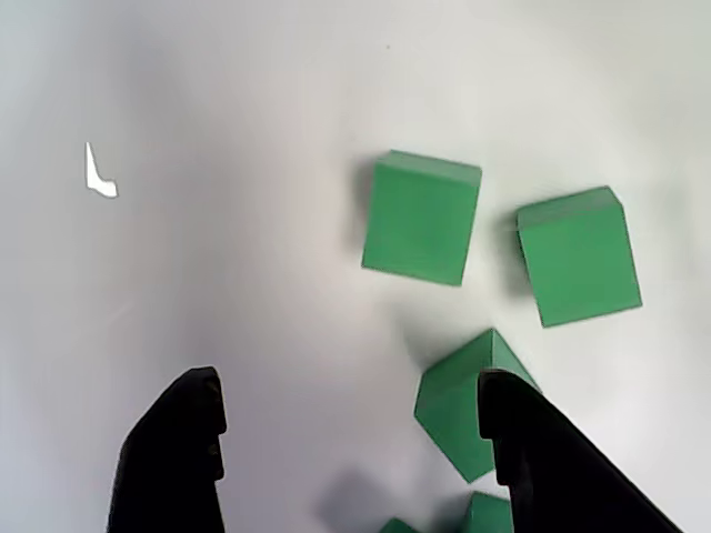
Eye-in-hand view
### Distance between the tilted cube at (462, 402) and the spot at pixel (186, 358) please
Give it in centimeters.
8.2cm

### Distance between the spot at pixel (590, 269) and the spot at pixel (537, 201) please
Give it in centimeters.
2.3cm

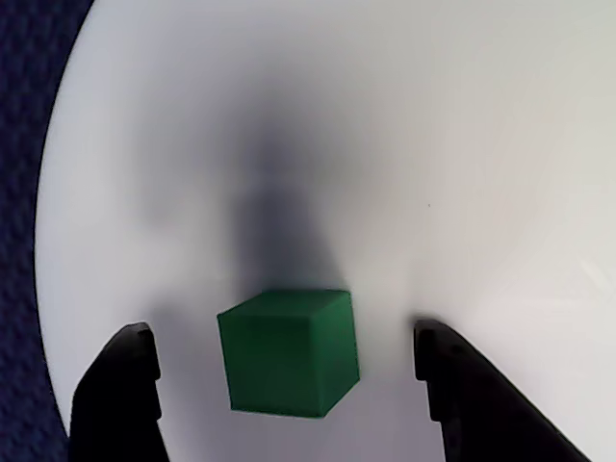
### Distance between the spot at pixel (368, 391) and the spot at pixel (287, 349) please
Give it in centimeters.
2.8cm

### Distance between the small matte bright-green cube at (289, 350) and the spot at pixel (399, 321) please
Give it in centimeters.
2.6cm

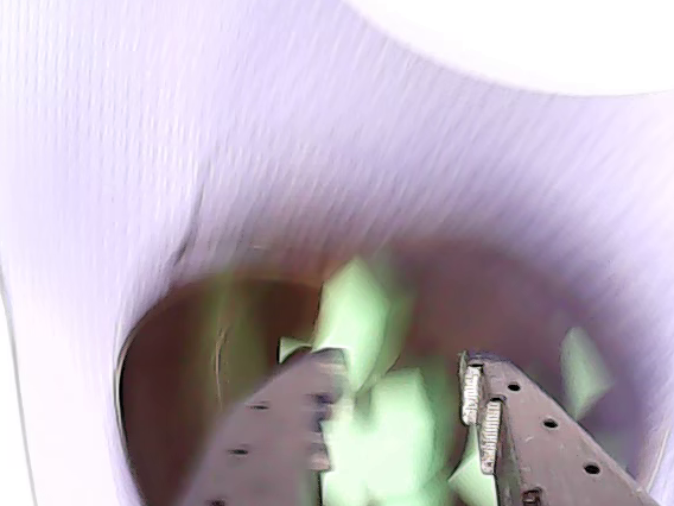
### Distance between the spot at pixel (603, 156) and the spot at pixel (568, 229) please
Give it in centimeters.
3.0cm

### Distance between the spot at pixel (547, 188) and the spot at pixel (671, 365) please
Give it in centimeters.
8.1cm

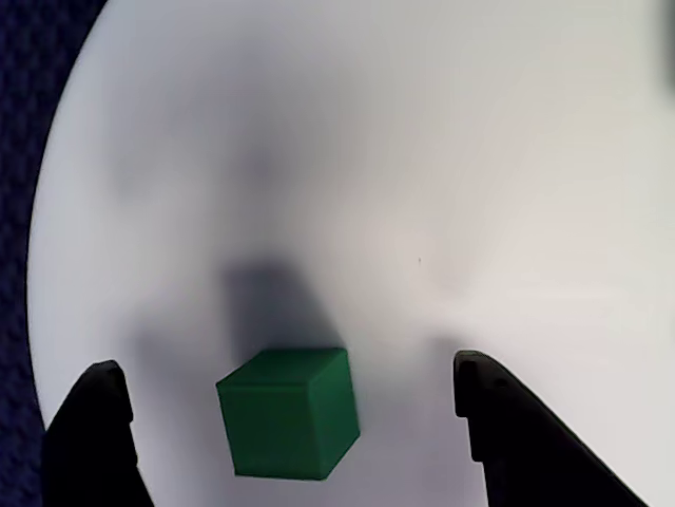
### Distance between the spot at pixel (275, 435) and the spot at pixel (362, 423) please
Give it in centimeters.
2.4cm

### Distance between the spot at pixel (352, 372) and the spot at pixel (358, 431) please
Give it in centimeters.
1.5cm

